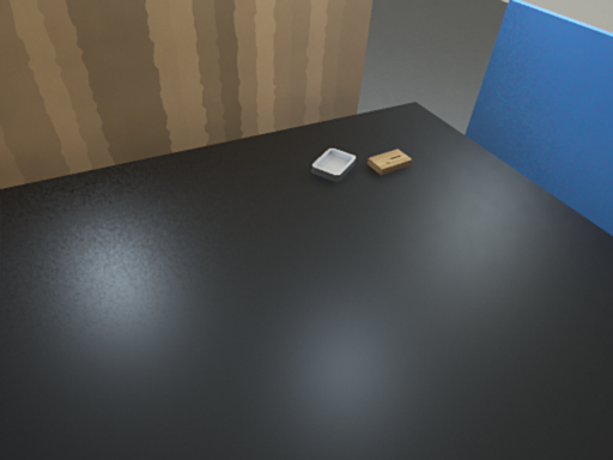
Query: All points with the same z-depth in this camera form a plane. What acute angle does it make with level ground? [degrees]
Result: 48
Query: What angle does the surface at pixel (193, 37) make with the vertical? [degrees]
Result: 0
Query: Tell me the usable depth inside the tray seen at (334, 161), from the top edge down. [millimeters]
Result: 11
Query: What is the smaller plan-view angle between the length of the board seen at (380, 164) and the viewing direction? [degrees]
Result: 56
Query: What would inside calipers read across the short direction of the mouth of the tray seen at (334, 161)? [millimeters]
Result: 54
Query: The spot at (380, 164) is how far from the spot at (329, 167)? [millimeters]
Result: 108
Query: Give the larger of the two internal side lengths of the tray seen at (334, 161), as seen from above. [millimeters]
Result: 76
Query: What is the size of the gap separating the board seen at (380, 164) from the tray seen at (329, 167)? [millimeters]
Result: 28
